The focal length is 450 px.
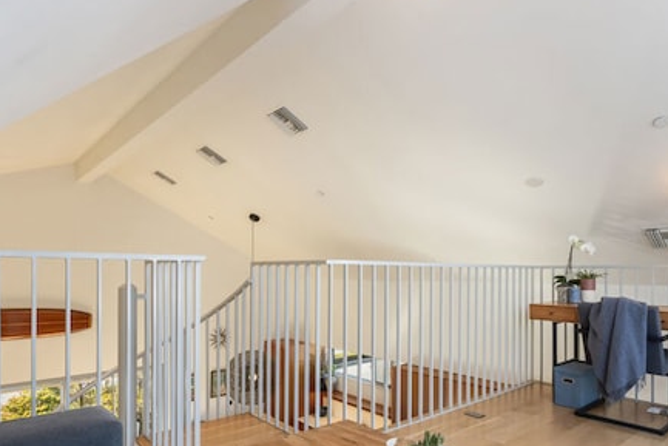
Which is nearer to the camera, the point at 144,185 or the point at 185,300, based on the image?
the point at 185,300

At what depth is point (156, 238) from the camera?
7.70 metres

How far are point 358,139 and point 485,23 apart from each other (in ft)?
5.62

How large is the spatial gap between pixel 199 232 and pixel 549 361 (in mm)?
6040

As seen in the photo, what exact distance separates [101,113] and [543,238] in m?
4.53

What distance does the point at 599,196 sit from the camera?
3612 millimetres

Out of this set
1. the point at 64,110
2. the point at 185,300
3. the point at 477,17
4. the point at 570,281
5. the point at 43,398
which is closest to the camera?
the point at 185,300

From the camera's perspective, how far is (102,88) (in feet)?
13.0

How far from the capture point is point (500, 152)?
361cm

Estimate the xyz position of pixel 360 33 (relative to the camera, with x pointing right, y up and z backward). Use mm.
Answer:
(191, 1266, -3180)

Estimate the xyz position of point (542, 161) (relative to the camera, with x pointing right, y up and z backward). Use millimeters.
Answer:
(1648, 479, -3507)

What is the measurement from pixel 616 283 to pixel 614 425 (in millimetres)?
1898

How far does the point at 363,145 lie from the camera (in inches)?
169

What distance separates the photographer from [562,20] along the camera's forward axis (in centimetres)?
251

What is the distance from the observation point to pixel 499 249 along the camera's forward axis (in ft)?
16.3

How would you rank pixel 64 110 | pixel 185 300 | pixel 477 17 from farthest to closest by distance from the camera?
pixel 64 110 → pixel 477 17 → pixel 185 300

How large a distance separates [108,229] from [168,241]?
92 centimetres

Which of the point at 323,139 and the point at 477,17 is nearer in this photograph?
the point at 477,17

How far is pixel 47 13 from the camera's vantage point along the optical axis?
1.60 m

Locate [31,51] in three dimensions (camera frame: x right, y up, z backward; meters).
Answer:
(-1.13, 0.64, -1.87)

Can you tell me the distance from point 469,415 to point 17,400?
5967 mm

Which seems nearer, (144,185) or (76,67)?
(76,67)

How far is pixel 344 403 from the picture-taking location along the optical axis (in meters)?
2.99
